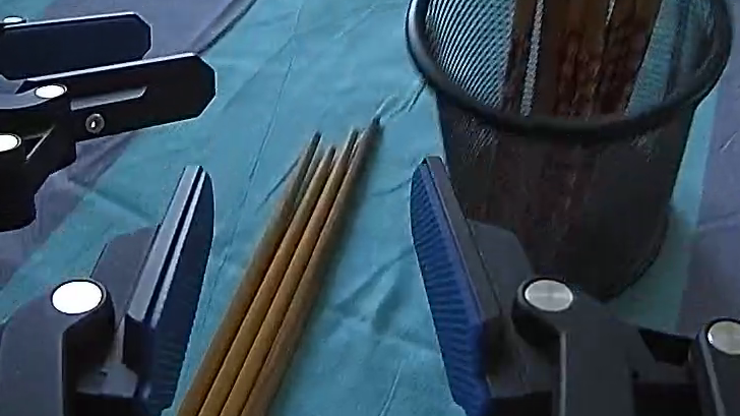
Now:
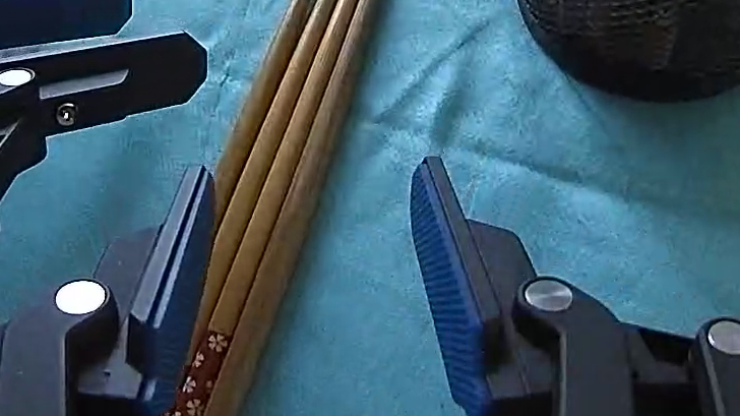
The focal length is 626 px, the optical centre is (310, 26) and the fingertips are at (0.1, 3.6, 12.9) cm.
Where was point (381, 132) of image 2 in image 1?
[337, 317]
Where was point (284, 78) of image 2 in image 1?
[270, 266]
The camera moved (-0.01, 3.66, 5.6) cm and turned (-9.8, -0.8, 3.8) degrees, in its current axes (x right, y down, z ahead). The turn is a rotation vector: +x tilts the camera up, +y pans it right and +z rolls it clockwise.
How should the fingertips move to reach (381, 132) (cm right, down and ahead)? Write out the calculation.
Match in image 1: (337, 317)
Lens distortion: too large to triangulate
Estimated depth ≈ 15.4 cm
Right of the camera = (x - centre x) · depth / focal length = (381 - 310) · 15.4 / 626 = 1.7 cm
Down from the camera = (y - centre y) · depth / focal length = (132 - 26) · 15.4 / 626 = 2.6 cm
From the fingertips = (right, down, depth) - fingertips = (1.7, 2.6, 15.4) - (0.1, 3.6, 12.9) = (1.6, -1.0, 2.5) cm
Between the fingers? no
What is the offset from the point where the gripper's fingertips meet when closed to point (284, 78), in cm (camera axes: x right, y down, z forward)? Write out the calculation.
Match in image 1: (270, 266)
Lens distortion: too large to triangulate
Estimated depth ≈ 17.0 cm
Right of the camera = (x - centre x) · depth / focal length = (284 - 310) · 17.0 / 626 = -0.7 cm
Down from the camera = (y - centre y) · depth / focal length = (78 - 26) · 17.0 / 626 = 1.4 cm
From the fingertips = (right, down, depth) - fingertips = (-0.7, 1.4, 17.0) - (0.1, 3.6, 12.9) = (-0.8, -2.2, 4.1) cm
Between the fingers? no
